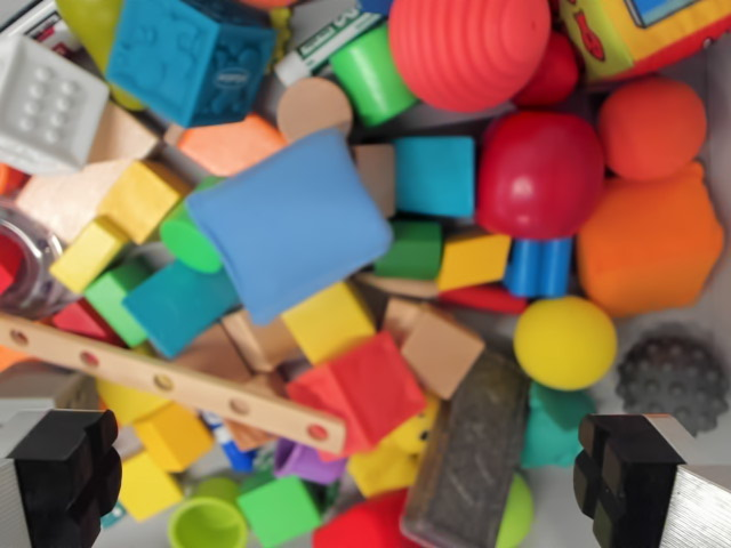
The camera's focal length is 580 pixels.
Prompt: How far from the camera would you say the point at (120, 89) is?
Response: Somewhere near 33.3cm.

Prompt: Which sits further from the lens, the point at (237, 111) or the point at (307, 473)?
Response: The point at (307, 473), I'd say.

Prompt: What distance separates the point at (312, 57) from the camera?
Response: It's about 34.2cm away.

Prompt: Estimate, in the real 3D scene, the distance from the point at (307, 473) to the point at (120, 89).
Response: Looks like 25.9cm.

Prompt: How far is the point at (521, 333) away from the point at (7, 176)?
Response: The distance is about 33.0cm.

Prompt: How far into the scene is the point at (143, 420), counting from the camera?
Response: That's 38.7cm.

